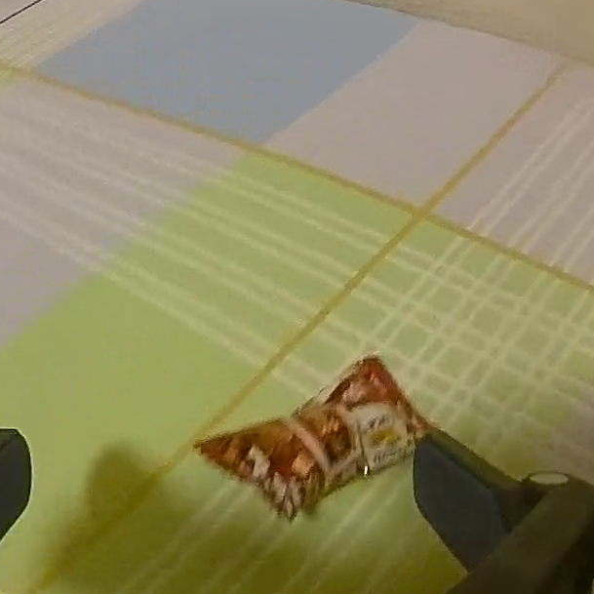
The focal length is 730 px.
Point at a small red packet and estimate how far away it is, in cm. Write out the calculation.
Pixel: (364, 423)
Opposite edges: (298, 409), (338, 487)
Size in the image = √((338 − 298)² + (487 − 409)²) = 88 px
Physical size ≈ 2.1 cm
Distance = focal length × physical size / size in the image = 730 × 2.1 / 88 = 17.4 cm
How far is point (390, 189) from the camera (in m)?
0.242
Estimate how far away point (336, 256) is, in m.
0.226
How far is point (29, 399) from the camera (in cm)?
20.9
